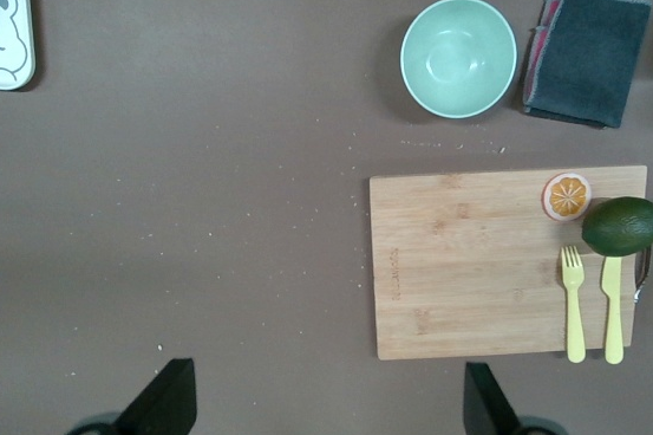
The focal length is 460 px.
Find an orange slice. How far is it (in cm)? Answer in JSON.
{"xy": [567, 195], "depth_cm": 53.2}
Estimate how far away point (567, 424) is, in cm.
62.1
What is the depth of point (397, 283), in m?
0.562
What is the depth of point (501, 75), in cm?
48.1
